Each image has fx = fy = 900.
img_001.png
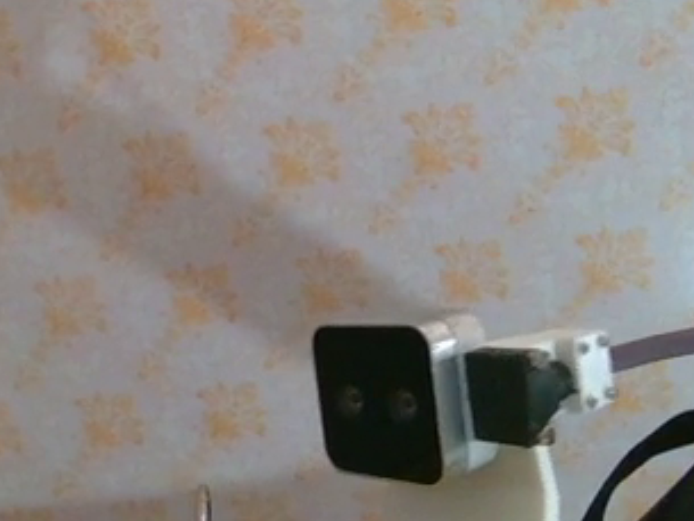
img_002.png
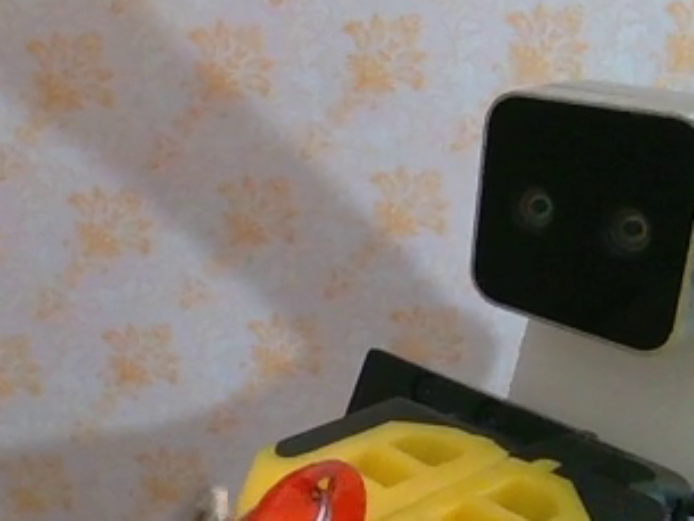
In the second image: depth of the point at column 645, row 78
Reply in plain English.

The distance from the camera to the point at column 645, row 78 is 58 cm.

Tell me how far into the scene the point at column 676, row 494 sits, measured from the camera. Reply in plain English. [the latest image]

The estimated depth of the point at column 676, row 494 from the camera is 16 cm.

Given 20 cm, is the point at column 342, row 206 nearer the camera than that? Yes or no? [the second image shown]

No

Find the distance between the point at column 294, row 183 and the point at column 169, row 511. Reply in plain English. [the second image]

The real-world distance between the point at column 294, row 183 and the point at column 169, row 511 is approximately 25 cm.

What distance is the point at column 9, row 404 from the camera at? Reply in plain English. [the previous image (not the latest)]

The camera is separated from the point at column 9, row 404 by 65 cm.

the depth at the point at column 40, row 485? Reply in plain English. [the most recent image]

The camera sees the point at column 40, row 485 at a depth of 60 cm.

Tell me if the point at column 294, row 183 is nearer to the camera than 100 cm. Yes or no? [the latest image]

Yes

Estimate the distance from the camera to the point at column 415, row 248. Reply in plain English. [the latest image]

In camera coordinates, the point at column 415, row 248 has a depth of 59 cm.

